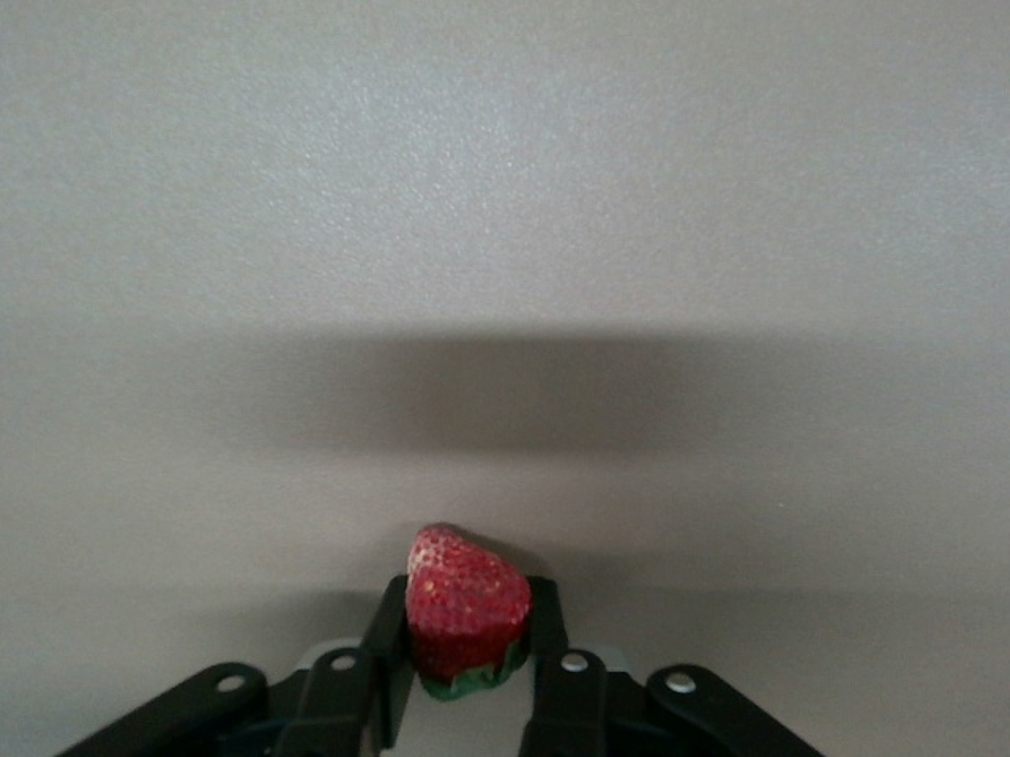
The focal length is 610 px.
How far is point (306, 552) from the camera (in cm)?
15.0
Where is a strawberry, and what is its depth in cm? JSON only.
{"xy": [466, 607], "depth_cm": 13.2}
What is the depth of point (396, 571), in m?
0.151
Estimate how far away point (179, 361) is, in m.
0.142
